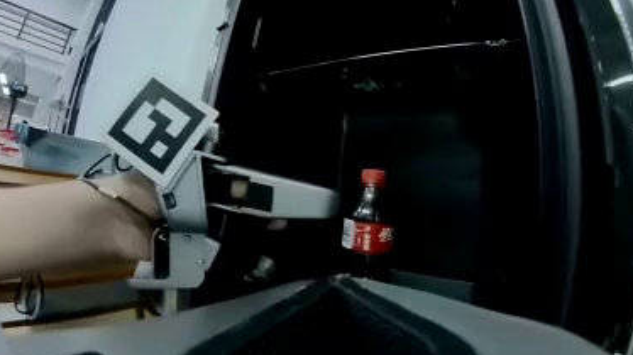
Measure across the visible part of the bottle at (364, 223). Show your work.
Actual size ≈ 4.8 cm
Edge pixels: (344, 223), (386, 223)
Apparent size = 386 - 344 = 42 px
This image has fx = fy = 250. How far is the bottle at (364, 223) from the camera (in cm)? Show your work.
Depth = focal length × actual size / apparent size = 250 × 4.8 / 42 = 28.6 cm
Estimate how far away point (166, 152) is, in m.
0.15
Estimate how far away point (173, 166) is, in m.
0.15
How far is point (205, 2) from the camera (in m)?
1.11
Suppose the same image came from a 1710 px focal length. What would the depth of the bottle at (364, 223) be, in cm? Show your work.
Depth = focal length × actual size / apparent size = 1710 × 4.8 / 42 = 195.4 cm
